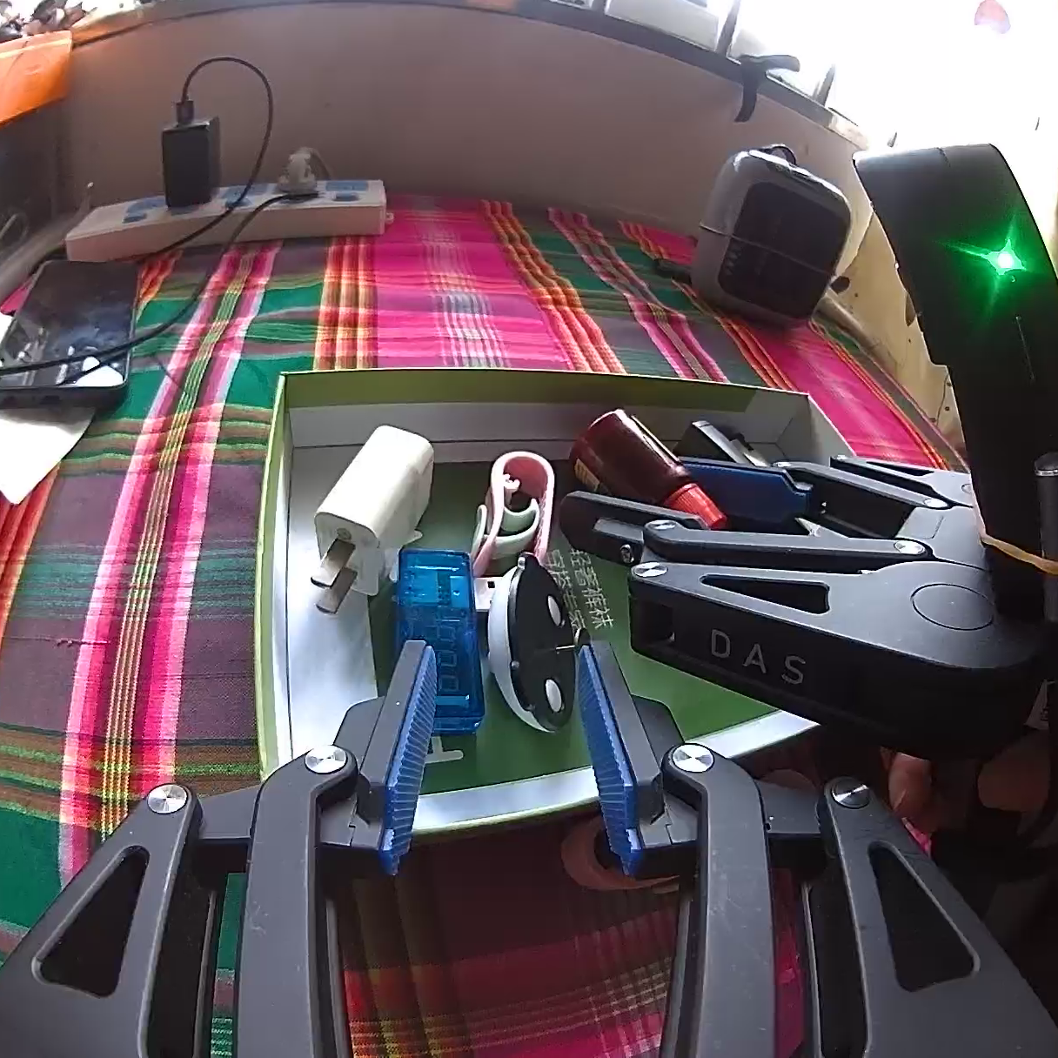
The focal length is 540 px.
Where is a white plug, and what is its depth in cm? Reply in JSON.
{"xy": [371, 513], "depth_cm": 13.7}
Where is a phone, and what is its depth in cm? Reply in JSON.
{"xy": [80, 305], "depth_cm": 20.9}
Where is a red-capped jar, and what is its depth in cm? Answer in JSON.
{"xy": [617, 458], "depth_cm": 18.5}
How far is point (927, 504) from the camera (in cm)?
11.4
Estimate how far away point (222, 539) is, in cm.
16.3
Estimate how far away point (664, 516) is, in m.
0.14
